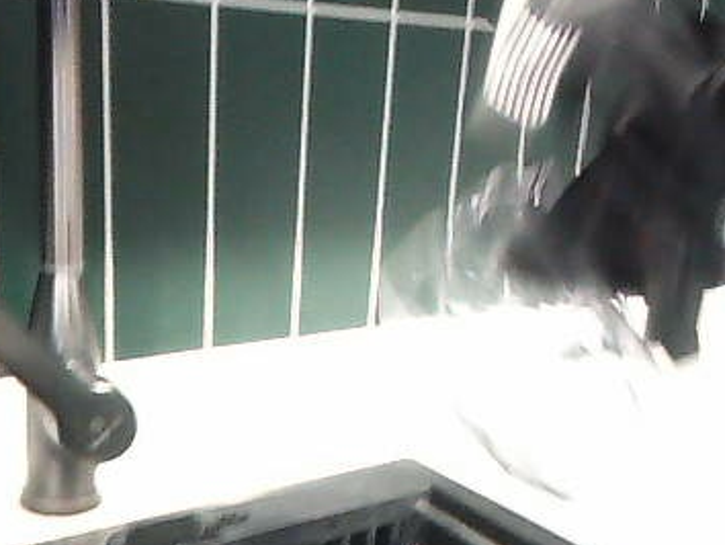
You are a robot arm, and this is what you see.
Query: I need to know: is point (424, 115) nearer the camera than the faucet seen at (66, 265) is? Write 1 for yes and 0 for no.
Result: 0
Query: How far is point (392, 214) from me, looking through this camera in mm? Answer in a sentence.
Result: The depth is 751 mm.
Query: Please compute the straight-line distance between point (424, 115) and point (254, 337). [mm] Tell me briefly.
Result: Roughly 223 mm.
Query: Quick one: how much further out is point (254, 337) than point (259, 498) in mm? Tell me briefly.
Result: About 145 mm.
Query: How far away from the viewer does point (490, 496) sit in mm? Answer in a sentence.
Result: Point (490, 496) sits about 587 mm away.
Query: Does point (74, 271) appear deeper in the image than point (465, 99)? Write 1 for yes and 0 for no.
Result: 0
